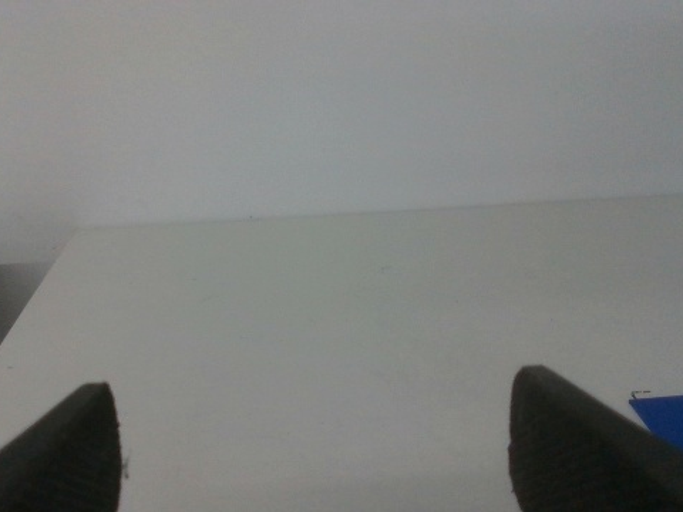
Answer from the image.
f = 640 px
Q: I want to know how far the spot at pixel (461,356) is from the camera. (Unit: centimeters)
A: Roughly 43.8 cm.
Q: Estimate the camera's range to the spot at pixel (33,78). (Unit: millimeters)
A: Roughly 566 mm.
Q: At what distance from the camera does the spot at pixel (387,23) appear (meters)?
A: Roughly 0.573 m.
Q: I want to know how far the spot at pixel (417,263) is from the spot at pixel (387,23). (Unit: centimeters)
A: Roughly 21.3 cm.
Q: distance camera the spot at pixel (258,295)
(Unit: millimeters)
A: Roughly 516 mm.
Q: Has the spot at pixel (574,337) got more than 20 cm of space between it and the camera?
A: Yes.
